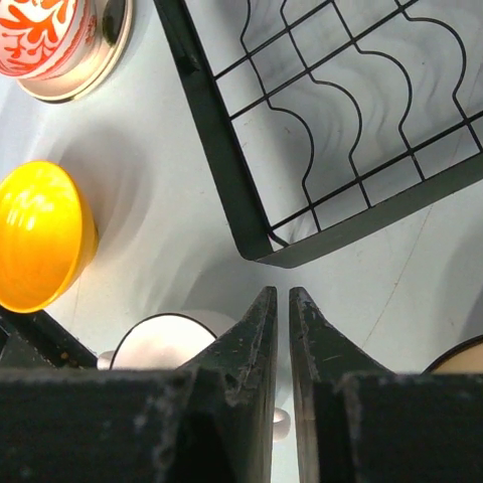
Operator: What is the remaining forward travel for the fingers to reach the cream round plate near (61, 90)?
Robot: 28.0 cm
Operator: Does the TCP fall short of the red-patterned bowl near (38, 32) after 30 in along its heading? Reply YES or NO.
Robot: NO
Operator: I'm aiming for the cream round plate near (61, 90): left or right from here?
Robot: left
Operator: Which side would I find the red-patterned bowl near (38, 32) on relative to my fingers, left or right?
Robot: left
